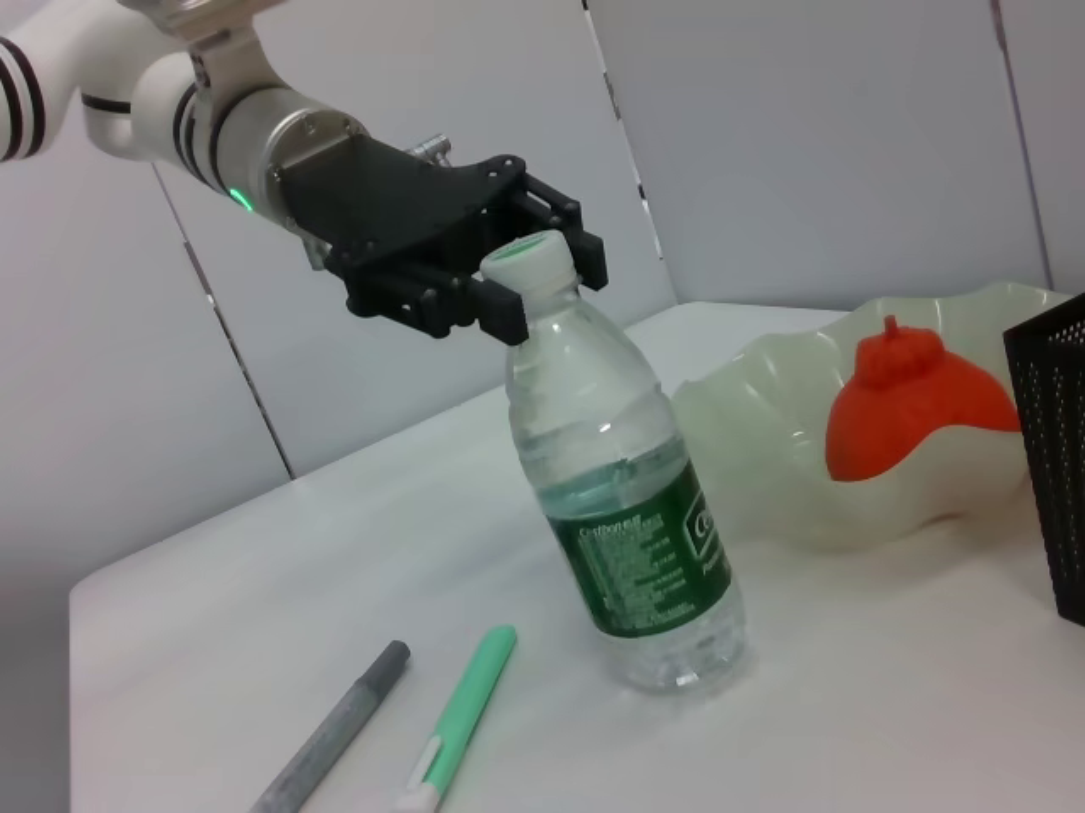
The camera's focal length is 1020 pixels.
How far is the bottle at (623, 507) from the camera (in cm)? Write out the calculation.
True size ≈ 18.4 cm
Edge pixels: (523, 237), (689, 685)
Size in pixels = √((689 − 523)² + (685 − 237)²) = 478 px
Depth = focal length × true size / size in pixels = 1020 × 18.4 / 478 = 39.3 cm
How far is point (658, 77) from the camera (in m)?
0.877
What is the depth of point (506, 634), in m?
0.475
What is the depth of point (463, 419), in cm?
86.6
